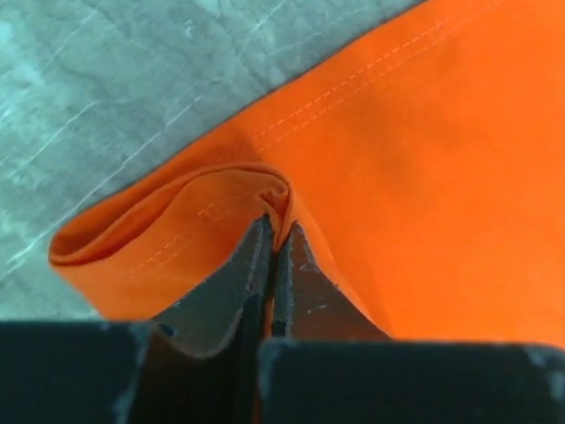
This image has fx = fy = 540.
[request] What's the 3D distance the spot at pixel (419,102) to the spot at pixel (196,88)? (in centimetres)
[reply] It comes to 8.8 cm.
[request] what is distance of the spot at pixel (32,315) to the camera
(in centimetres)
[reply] Approximately 20.6 cm.
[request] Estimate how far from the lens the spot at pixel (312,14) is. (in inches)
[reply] Approximately 7.3 in.
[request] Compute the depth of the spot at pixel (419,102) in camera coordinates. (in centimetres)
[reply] Its depth is about 21.1 cm.
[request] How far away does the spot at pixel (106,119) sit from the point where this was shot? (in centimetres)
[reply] Around 18.3 cm.
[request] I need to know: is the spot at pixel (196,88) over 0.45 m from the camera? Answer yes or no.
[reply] No
